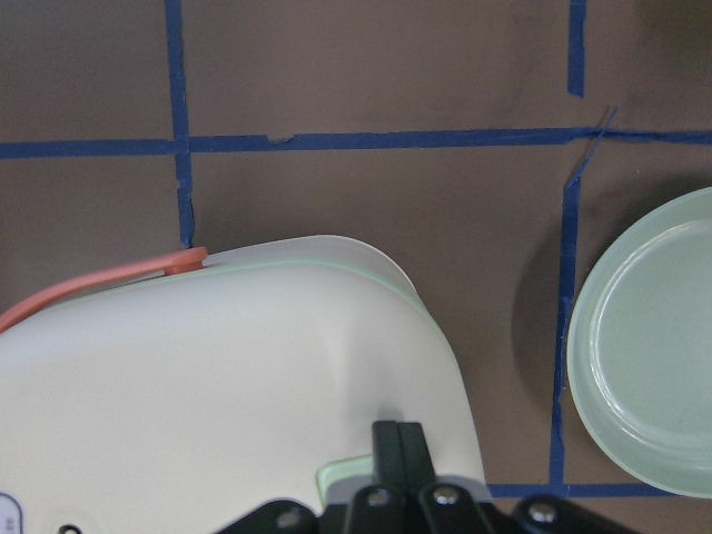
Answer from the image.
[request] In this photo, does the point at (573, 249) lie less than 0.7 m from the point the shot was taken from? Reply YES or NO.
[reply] YES
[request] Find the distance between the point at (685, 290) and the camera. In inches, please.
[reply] 12.7 in from the camera.
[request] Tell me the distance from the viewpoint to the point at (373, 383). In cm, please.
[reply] It's 15.7 cm away.
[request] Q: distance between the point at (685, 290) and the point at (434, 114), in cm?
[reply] About 19.3 cm, straight-line.
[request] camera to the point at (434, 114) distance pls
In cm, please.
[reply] That's 32.0 cm.
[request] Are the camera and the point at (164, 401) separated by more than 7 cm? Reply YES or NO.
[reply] YES
